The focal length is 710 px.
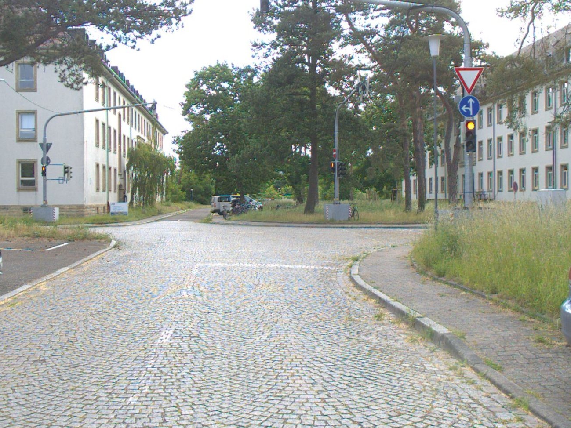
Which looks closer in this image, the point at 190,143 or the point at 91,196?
the point at 91,196

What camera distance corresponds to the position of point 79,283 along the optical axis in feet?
43.4

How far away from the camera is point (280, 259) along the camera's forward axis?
1778 cm

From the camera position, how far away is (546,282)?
882cm

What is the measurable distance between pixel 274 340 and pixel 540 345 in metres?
2.73

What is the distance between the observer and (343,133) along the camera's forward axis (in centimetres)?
4454

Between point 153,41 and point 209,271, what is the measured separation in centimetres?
1350

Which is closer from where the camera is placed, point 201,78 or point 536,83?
point 536,83

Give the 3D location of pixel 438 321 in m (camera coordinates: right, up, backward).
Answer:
(1.80, -1.20, -8.49)

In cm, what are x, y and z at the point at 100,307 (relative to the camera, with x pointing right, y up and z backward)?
(-263, -127, -1002)

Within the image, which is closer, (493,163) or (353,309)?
(353,309)

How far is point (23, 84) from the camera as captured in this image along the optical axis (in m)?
56.9

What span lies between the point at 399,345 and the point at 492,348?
0.96 m

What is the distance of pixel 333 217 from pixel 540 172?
3403 cm

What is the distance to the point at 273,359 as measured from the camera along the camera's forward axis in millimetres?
6878

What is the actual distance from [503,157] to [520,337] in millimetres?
72487

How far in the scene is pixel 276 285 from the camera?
12.7 meters

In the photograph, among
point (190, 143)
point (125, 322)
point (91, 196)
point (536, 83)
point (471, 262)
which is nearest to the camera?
point (125, 322)

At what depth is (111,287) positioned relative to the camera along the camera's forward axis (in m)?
12.4

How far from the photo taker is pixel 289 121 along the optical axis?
4489 centimetres

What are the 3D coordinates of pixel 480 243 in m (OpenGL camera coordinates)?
(3.42, -0.49, -12.70)

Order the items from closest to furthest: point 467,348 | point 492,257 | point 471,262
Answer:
point 467,348 < point 492,257 < point 471,262

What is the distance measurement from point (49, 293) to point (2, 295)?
2.53 ft
